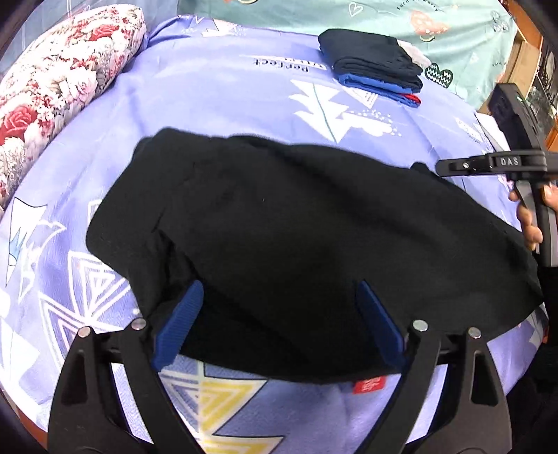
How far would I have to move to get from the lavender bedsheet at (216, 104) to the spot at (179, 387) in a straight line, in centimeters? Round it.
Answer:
About 30 cm
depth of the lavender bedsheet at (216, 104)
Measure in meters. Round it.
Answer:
About 0.24 m
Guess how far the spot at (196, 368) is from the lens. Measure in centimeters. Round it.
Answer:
About 9 cm
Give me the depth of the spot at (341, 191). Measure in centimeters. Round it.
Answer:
About 15 cm
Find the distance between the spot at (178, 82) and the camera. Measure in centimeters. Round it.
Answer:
About 26 cm
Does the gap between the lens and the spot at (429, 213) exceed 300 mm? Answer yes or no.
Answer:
No
